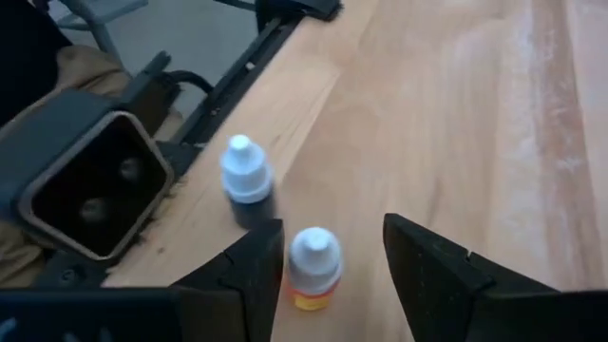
Input: Q: fingertip offset to the white cap located at (245, 167) in gripper frame?
[a] left: 3.0 centimeters, then down: 2.2 centimeters, then back: 0.2 centimeters [b] left: 3.0 centimeters, then up: 2.2 centimeters, then back: 0.2 centimeters [c] right: 3.0 centimeters, then up: 2.2 centimeters, then back: 0.2 centimeters [d] right: 3.0 centimeters, then down: 2.2 centimeters, then back: 0.2 centimeters
Output: [b] left: 3.0 centimeters, then up: 2.2 centimeters, then back: 0.2 centimeters
